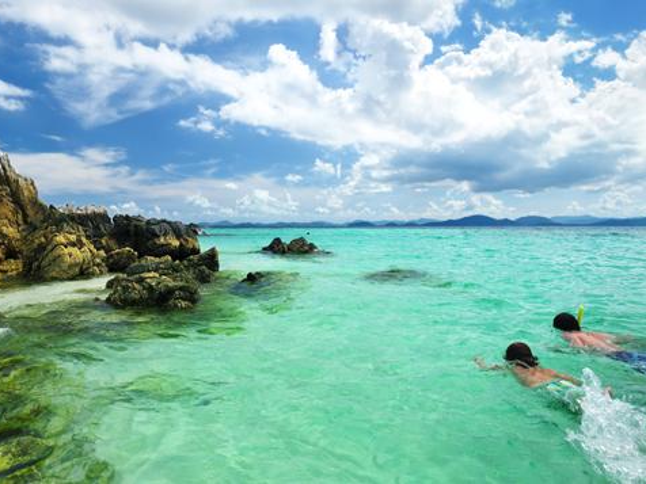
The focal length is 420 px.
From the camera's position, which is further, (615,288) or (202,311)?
(615,288)

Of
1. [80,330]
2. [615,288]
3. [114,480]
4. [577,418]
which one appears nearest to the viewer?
[114,480]

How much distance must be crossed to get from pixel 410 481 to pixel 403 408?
211 cm

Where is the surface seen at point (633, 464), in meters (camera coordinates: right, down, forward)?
(3.86, 2.80, 5.67)

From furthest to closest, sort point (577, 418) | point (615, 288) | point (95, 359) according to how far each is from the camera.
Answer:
point (615, 288) → point (95, 359) → point (577, 418)

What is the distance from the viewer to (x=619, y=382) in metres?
8.62

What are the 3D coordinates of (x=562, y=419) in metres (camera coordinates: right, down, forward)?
(3.75, 2.82, 7.03)

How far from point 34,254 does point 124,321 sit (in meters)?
14.1

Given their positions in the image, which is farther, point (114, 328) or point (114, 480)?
point (114, 328)

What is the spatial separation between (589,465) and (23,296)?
63.0 feet

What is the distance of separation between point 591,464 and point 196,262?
22.8 meters

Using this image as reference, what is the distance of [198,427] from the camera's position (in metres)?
6.32

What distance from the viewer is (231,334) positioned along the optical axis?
39.3ft

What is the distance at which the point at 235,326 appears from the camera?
13.0 meters

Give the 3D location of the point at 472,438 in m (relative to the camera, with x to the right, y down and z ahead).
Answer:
(2.17, 2.88, 6.38)

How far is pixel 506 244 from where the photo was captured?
64.0 meters

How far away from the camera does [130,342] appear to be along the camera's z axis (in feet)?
35.1

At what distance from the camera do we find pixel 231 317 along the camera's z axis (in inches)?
553

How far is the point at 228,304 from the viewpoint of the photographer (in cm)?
1644

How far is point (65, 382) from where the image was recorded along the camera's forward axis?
766cm

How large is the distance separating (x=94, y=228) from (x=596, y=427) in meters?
34.8

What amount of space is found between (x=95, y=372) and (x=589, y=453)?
8.64 metres

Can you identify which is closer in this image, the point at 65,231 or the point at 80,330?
the point at 80,330
